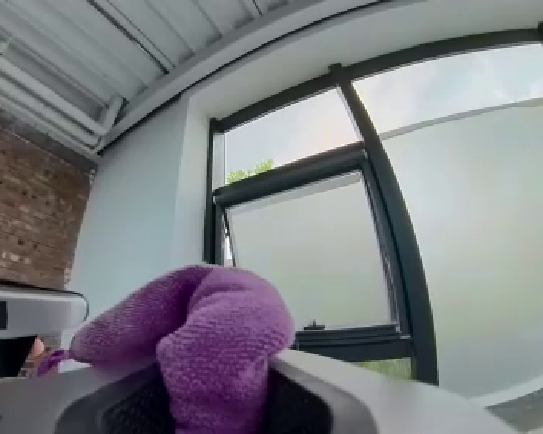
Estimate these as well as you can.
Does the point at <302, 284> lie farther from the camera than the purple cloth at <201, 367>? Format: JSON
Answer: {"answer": true}
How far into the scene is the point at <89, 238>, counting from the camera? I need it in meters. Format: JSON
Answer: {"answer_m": 1.277}
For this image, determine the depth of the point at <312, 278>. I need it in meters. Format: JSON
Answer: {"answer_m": 1.163}
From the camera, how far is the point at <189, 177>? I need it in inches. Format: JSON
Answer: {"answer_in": 46.0}
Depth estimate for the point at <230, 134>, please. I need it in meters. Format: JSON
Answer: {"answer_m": 1.599}
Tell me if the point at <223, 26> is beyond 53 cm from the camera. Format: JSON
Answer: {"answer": true}
